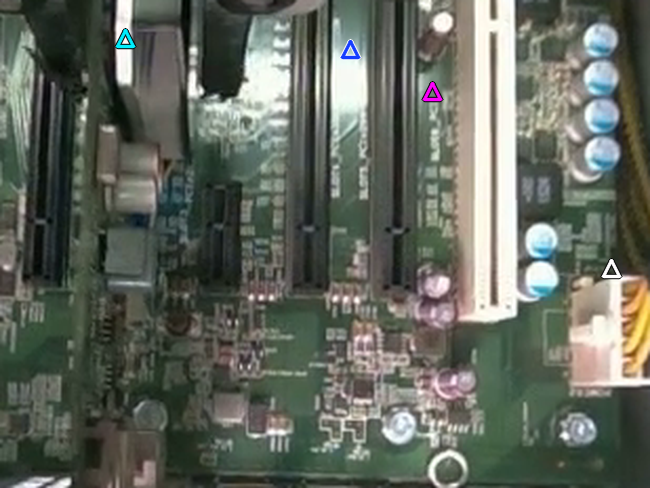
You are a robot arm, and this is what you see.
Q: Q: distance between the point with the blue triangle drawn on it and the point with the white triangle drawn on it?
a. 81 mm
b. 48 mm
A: a
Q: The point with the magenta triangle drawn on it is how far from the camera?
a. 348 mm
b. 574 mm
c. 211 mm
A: c
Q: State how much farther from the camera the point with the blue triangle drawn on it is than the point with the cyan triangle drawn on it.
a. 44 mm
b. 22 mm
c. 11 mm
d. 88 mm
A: d
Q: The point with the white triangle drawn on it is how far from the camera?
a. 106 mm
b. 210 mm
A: b
